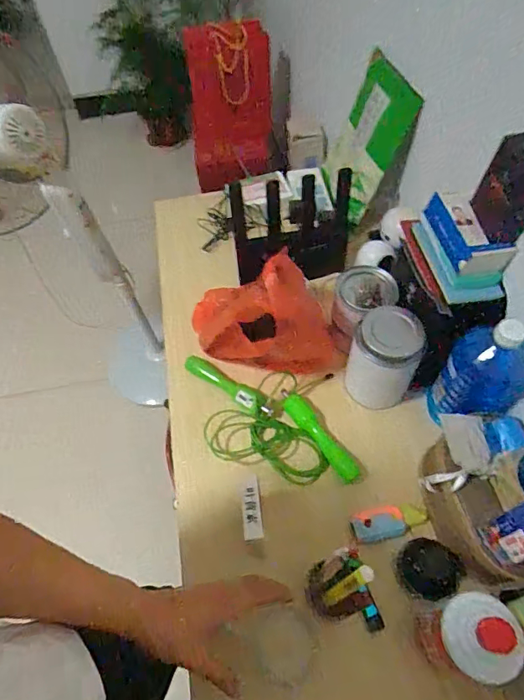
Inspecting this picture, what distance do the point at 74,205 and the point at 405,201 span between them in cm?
74.4

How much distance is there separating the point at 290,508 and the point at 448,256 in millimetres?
472

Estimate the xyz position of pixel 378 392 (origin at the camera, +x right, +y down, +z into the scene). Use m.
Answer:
(0.194, 0.071, 0.789)

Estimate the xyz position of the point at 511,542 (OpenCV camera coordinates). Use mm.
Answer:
(268, 206, 521)

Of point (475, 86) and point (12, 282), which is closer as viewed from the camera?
point (475, 86)

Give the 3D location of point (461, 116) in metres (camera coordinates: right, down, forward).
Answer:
(0.339, -0.397, 0.785)

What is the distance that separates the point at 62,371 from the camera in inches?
62.25

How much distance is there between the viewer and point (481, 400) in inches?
25.70

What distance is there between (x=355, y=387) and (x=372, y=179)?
419 mm

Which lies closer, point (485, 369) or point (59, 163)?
point (485, 369)

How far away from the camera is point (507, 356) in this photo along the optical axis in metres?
0.628

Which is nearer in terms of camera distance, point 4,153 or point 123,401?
point 4,153

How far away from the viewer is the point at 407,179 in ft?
2.878

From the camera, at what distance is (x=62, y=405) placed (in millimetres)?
1597

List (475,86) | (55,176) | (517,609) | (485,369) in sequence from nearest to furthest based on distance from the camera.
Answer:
(517,609) < (485,369) < (475,86) < (55,176)

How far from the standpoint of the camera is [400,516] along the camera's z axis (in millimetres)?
681

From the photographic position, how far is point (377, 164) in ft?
2.938

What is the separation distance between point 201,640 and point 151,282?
1033mm

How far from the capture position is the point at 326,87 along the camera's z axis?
1.234 metres

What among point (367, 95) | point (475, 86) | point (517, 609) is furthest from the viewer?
point (367, 95)

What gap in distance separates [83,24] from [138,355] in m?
1.119

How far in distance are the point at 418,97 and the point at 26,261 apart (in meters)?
0.995

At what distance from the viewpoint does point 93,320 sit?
1420 mm
